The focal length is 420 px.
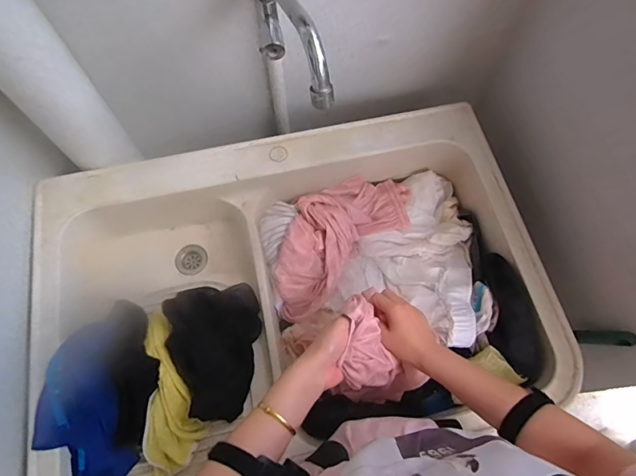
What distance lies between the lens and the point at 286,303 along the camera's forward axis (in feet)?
2.65

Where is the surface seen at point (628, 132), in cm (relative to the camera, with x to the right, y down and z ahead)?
(46.4, -15.7, 61.1)

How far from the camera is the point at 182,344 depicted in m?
0.68

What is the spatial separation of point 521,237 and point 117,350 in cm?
69.9

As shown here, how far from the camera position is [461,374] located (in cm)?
54.0

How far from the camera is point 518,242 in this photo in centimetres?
73.1

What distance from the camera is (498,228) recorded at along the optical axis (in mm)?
763

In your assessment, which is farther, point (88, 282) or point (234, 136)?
point (234, 136)

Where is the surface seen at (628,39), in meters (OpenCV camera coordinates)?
(0.440, -0.281, 0.579)

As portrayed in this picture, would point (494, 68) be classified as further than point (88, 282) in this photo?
Yes

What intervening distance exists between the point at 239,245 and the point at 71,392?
0.38 meters

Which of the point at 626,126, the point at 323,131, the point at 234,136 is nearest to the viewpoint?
the point at 626,126

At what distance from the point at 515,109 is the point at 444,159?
0.17 m

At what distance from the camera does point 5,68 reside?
574mm

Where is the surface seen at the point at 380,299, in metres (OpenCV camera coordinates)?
(0.095, 0.093, 0.633)

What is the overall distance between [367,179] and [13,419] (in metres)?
0.71

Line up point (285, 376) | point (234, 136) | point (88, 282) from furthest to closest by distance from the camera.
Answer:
1. point (234, 136)
2. point (88, 282)
3. point (285, 376)

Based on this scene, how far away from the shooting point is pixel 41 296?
2.322 ft

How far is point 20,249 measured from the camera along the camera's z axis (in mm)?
709

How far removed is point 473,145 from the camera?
803mm

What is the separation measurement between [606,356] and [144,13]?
936 mm

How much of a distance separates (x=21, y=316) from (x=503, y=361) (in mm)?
777
